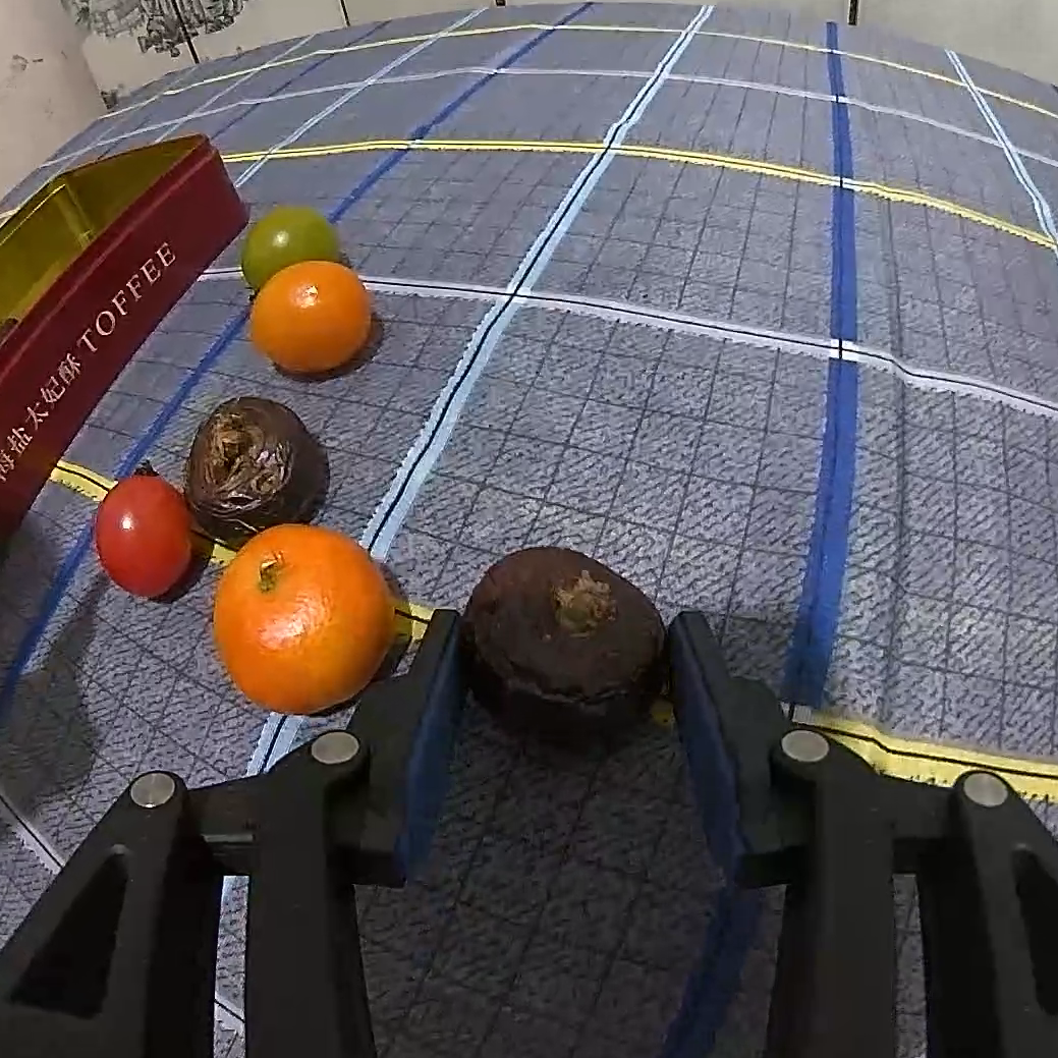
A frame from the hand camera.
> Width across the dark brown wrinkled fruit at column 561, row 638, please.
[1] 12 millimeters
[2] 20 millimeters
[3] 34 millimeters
[3]
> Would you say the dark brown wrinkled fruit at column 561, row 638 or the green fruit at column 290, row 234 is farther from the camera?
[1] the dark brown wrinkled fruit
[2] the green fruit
[2]
